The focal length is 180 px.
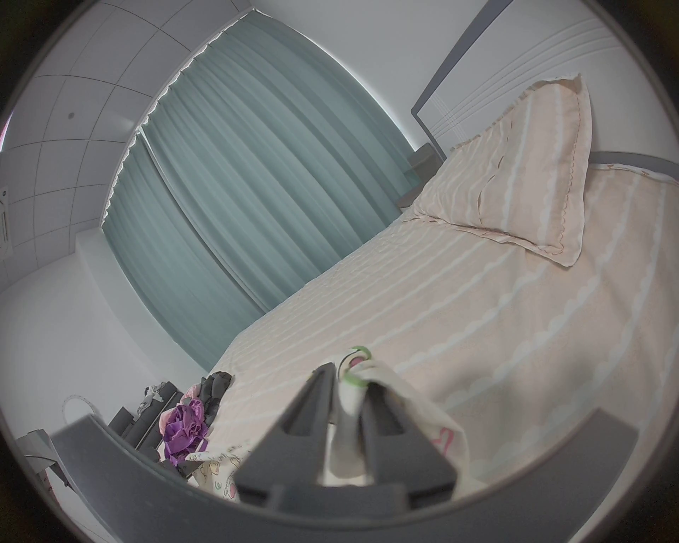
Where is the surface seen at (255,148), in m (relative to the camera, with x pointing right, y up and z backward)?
(-0.615, 0.899, -1.118)

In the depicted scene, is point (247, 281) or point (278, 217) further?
point (247, 281)

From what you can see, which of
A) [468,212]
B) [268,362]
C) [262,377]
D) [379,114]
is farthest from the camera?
[379,114]

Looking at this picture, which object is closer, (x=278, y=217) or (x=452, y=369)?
(x=452, y=369)

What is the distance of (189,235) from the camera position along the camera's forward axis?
1.35 m

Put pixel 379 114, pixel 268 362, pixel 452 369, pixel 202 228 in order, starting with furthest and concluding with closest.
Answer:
pixel 202 228 → pixel 379 114 → pixel 268 362 → pixel 452 369

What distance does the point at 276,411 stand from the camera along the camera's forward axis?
308mm

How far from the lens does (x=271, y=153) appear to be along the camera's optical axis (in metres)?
1.14

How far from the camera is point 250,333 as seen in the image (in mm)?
1080

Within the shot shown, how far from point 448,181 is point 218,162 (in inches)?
61.29

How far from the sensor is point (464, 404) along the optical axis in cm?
13.1

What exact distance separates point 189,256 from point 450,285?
1973 mm

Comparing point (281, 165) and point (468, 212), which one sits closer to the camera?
point (468, 212)

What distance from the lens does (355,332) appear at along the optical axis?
0.38 m

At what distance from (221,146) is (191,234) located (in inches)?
31.61

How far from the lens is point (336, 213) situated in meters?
1.27

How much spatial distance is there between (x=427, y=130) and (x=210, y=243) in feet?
5.67

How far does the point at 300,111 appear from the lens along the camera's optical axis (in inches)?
40.78

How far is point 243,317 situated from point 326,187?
4.557ft

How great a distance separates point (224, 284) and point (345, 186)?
1.34 m

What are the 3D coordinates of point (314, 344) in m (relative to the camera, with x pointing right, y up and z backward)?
(-0.063, -0.189, -0.452)

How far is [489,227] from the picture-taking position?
0.976ft

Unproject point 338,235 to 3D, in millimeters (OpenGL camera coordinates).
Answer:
(-3, 255, -1320)
